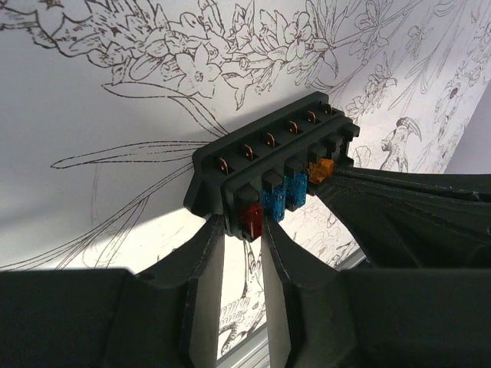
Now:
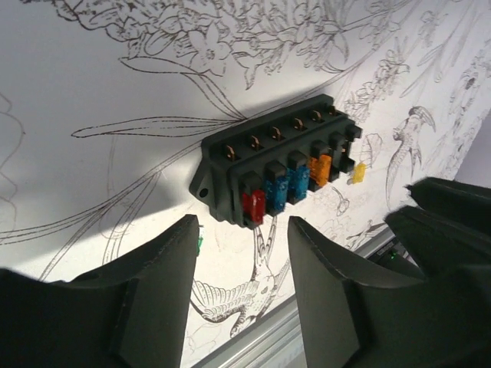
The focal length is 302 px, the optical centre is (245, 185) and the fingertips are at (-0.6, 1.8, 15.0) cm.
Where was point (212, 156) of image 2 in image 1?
[205, 169]
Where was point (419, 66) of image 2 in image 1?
[406, 78]
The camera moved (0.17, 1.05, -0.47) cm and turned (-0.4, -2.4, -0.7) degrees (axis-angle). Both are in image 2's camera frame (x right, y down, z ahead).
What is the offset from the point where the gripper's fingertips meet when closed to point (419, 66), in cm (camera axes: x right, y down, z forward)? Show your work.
Match in image 1: (406, 78)
Lens distortion: small
Without the rotation = (406, 78) rotated by (0.4, 2.4, 0.7) degrees = (424, 75)
Disparity in y = 75 − 66 = 9 px, too small to triangulate
Depth by eye ≈ 25.9 cm
Right of the camera ≈ 15.1 cm
Down from the camera ≈ -10.4 cm
Offset = (right, down, depth) − fingertips = (15.1, -10.4, 25.9) − (-0.6, 1.8, 15.0) = (15.7, -12.2, 10.9) cm
Would the fingertips close on that exact spot? no
